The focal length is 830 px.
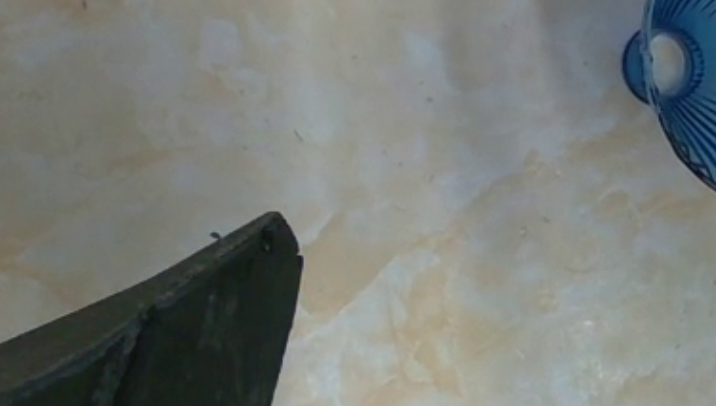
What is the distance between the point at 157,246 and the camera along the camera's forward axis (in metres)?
0.275

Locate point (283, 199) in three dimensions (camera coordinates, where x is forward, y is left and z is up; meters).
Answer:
(0.279, 0.022, 0.002)

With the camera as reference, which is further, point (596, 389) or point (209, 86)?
point (596, 389)

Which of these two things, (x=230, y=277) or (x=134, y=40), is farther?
(x=134, y=40)

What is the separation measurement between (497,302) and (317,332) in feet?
0.203

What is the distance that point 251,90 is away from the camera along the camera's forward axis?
0.901 feet

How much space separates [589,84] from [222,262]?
0.660 feet

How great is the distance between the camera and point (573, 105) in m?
0.290

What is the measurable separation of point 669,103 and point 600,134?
27mm

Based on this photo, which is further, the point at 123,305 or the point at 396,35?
the point at 396,35

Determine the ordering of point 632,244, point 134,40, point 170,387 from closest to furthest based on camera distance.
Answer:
1. point 170,387
2. point 134,40
3. point 632,244

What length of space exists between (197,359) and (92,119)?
0.173 meters

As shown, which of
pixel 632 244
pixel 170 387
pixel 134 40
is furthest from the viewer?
pixel 632 244

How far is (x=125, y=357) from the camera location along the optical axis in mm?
96

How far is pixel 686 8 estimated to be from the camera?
0.271m

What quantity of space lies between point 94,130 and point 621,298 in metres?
0.187

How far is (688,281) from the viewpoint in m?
0.302

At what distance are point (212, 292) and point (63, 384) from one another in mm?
33

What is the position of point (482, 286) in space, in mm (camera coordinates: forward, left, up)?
(290, -44, -29)

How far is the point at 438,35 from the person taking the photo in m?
0.281

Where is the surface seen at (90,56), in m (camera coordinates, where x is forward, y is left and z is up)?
(0.268, 0.079, 0.045)

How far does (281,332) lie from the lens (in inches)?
5.83

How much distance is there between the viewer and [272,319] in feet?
0.467
